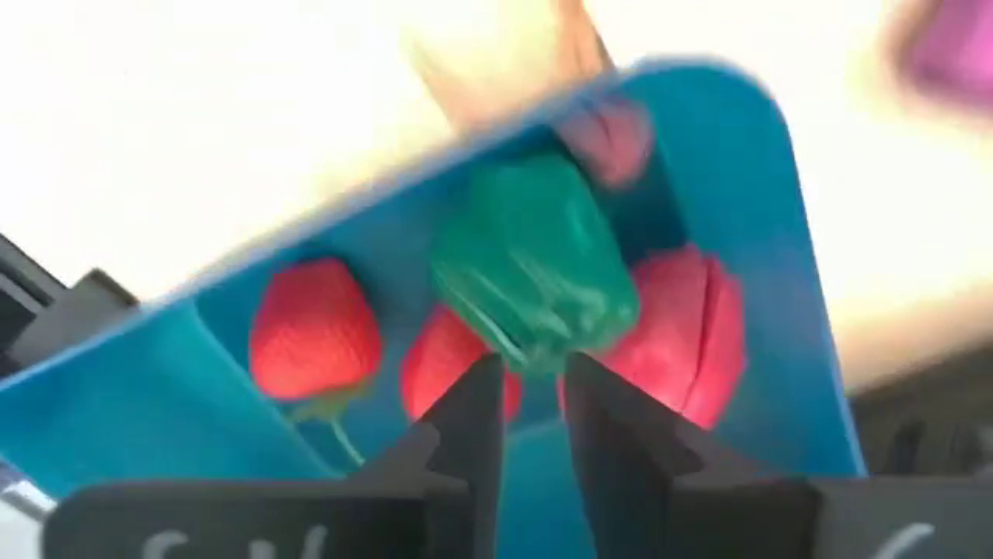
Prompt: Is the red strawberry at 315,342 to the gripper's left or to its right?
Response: left

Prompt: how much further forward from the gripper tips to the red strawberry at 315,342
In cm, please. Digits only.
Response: 3.5

